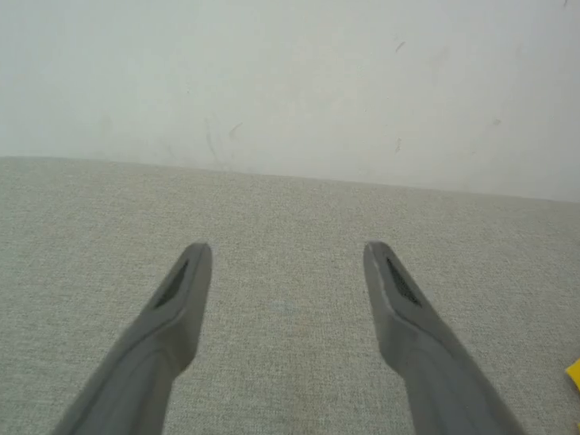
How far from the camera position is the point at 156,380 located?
0.233ft

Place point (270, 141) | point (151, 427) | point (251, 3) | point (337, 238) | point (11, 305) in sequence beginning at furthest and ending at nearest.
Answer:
point (270, 141) → point (251, 3) → point (337, 238) → point (11, 305) → point (151, 427)

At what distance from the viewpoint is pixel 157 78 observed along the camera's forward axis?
0.512 metres

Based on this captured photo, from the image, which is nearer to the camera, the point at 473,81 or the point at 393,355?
the point at 393,355

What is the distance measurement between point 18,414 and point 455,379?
0.690 feet

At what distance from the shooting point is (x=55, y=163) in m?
0.429

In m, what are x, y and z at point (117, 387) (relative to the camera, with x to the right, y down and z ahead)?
(-0.028, 0.028, 0.065)

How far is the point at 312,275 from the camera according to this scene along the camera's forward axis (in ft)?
0.910

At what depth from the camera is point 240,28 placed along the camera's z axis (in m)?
0.470

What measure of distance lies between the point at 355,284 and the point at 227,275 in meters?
0.089

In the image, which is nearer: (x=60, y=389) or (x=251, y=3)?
(x=60, y=389)

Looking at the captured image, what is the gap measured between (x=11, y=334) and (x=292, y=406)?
0.164 m

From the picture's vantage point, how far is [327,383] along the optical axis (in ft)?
0.686

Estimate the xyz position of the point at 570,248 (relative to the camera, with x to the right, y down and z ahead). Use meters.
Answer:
(0.242, 0.027, 0.330)

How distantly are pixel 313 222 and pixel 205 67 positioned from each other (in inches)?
11.24

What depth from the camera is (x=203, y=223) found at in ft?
1.087

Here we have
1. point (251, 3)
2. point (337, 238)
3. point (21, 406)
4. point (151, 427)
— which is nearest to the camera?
point (151, 427)

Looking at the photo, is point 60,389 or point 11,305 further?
point 11,305

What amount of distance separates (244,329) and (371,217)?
17.2 centimetres

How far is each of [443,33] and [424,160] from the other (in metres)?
0.172

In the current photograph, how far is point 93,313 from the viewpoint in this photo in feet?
0.793

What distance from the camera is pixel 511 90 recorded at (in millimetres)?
491

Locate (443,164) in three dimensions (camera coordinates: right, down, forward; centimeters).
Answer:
(22.0, -7.6, 55.7)
